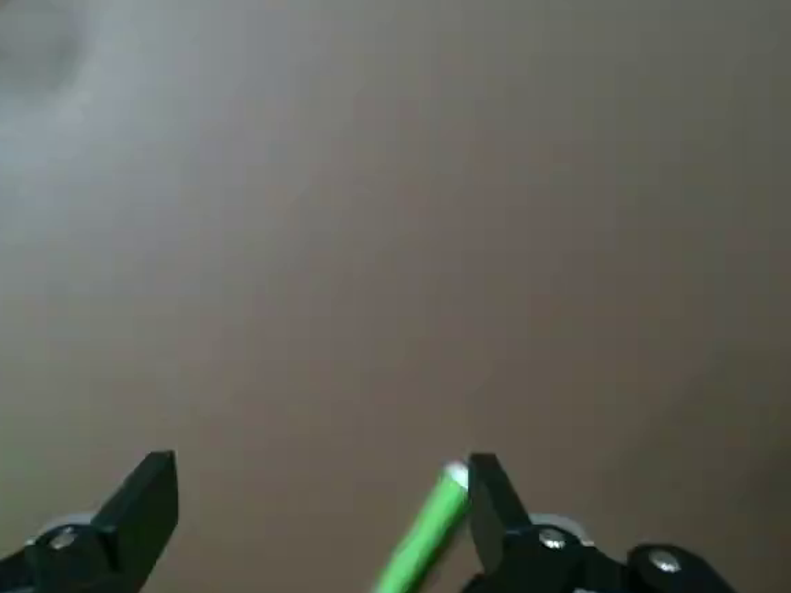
Input: For the fingers to point straight at the green marker seen at [442, 512], how much horizontal and vertical travel is needed?
Output: right 2.4 inches, then down 4.1 inches
